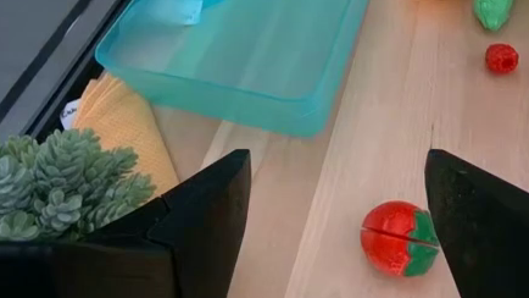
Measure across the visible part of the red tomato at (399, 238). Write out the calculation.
Real size ≈ 4.3 cm
Opposite edges: (399, 200), (399, 276)
Size in the image = 276 − 200 = 76 px
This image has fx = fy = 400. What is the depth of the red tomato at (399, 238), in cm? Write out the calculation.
Depth = focal length × real size ÷ size in the image = 400 × 4.3 ÷ 76 = 22.6 cm
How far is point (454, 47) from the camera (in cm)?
33.7
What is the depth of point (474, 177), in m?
0.085
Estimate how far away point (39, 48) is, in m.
1.716
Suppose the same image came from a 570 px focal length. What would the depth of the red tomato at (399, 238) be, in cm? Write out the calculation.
Depth = focal length × real size ÷ size in the image = 570 × 4.3 ÷ 76 = 32.2 cm
